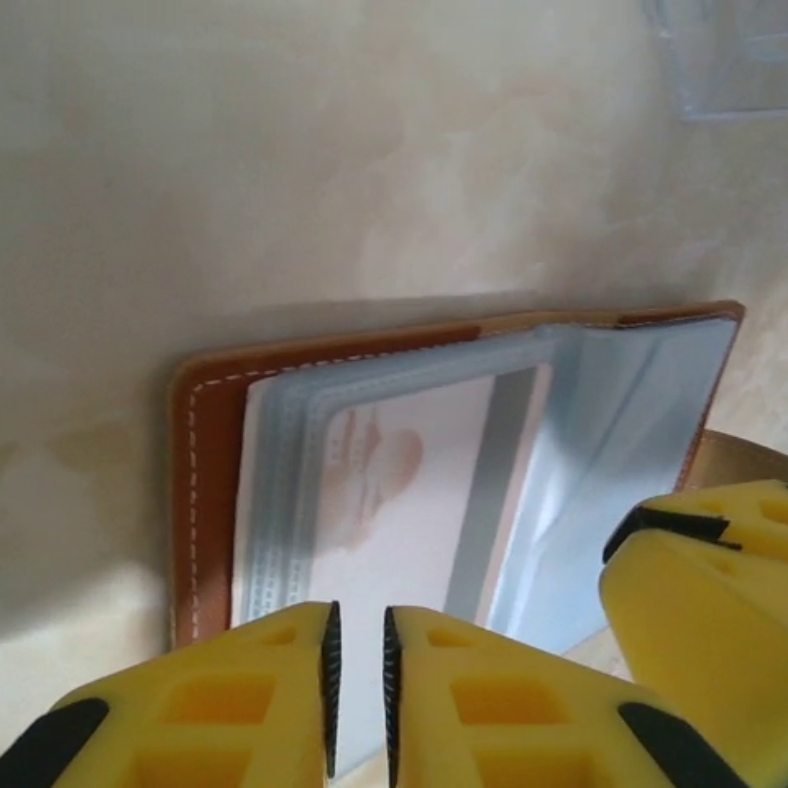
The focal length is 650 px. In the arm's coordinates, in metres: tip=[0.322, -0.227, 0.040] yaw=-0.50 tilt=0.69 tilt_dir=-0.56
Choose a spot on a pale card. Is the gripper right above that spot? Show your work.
Pale card: pixel (394, 468)
Where the gripper would land: (287, 560)
Error right in the picture ≈ 0.023 m
Error up in the picture ≈ 0.009 m
Picture right, in the arm's axes = (cos(yaw), sin(yaw)) = (cos(-0.50), sin(-0.50)) = (0.878, -0.479)
Picture up, in the arm's axes = (-sin(yaw), cos(yaw)) = (0.479, 0.878)
Move = error right × picture right + error up × picture up = 0.023 × (0.878, -0.479) + 0.009 × (0.479, 0.878) = (0.025, -0.003) m
Target = tip + move = (0.322, -0.227) + (0.025, -0.003) = (0.347, -0.230) m
Distance to move = √(0.025² + (-0.003)²) = 0.025 m
Lined up (within 0.02 m)? 0.025 ≥ 0.02, so no
